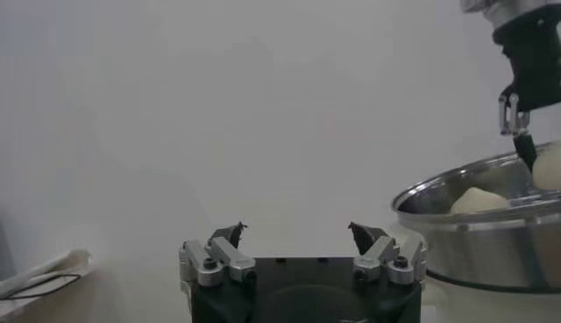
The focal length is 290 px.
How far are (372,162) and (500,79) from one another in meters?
0.321

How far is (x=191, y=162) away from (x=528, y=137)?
0.595m

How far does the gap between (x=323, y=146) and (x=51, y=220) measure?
0.653 metres

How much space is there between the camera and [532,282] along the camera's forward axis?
23.2 cm

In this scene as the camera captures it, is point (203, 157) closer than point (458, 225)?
No

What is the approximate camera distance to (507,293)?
0.806 ft

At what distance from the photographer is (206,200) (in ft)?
2.148

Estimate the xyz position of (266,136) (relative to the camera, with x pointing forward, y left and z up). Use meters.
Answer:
(0.646, 0.030, 0.066)

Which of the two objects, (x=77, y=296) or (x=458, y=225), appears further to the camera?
(x=77, y=296)

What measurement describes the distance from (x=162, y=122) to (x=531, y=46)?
0.647 meters

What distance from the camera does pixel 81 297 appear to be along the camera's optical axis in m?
0.671

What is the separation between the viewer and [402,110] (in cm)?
63.4

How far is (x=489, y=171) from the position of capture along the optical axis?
17.85 inches

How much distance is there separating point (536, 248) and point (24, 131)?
916mm

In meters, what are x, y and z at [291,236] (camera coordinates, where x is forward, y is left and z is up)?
(0.659, -0.025, -0.159)

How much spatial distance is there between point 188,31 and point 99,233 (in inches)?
19.80

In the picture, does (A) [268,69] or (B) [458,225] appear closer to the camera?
(B) [458,225]

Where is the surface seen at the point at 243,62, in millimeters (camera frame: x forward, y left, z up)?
(636, 82, 227)

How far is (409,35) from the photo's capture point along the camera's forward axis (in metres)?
0.619

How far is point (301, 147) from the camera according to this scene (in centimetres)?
64.8

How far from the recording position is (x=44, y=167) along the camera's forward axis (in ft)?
2.174
